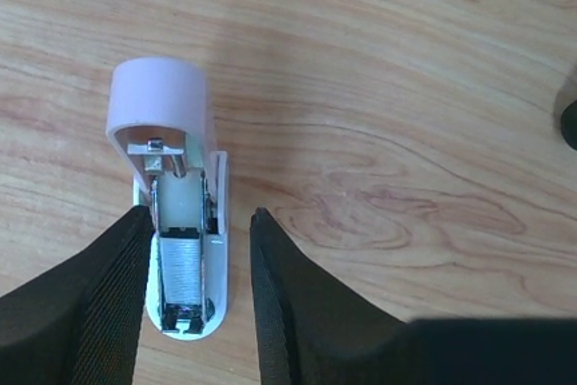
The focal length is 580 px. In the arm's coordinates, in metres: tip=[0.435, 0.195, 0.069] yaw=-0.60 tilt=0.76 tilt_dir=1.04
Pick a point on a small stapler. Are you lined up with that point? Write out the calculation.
Small stapler: at (162, 130)
Going straight down, the gripper lands at: (202, 212)
Gap right in the picture ≈ -0.007 m
Gap up in the picture ≈ 0.024 m
Picture right, in the arm's axes = (cos(yaw), sin(yaw)) = (cos(-0.60), sin(-0.60)) = (0.825, -0.565)
Picture up, in the arm's axes = (-sin(yaw), cos(yaw)) = (0.565, 0.825)
Move = gap right * picture right + gap up * picture up = -0.007 * (0.825, -0.565) + 0.024 * (0.565, 0.825) = (0.008, 0.024) m
Goal = tip + move = (0.435, 0.195) + (0.008, 0.024) = (0.443, 0.219) m
Distance to move = sqrt(0.008^2 + 0.024^2) = 0.025 m
Lined up (within 0.02 m)? 0.025 >= 0.02, so no
